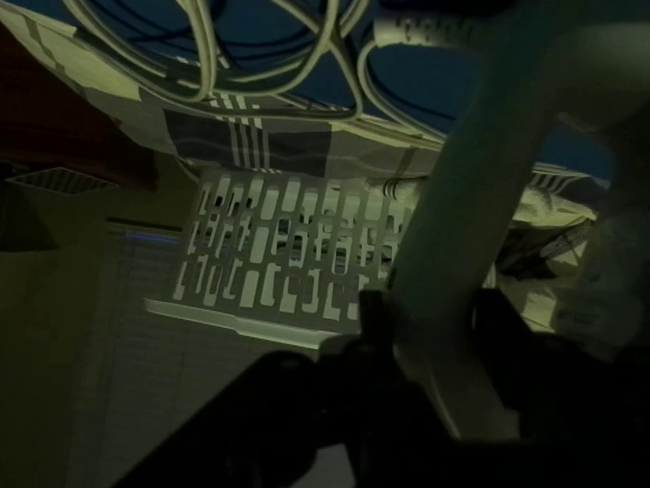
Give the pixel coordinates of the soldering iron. I don't see the soldering iron anywhere in the frame.
Is a clothes iron visible? yes
Depth of the spot at pixel (82, 136) from the viewer (centimetres)? Depth: 156 cm.
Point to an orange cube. There isn't an orange cube in this view.
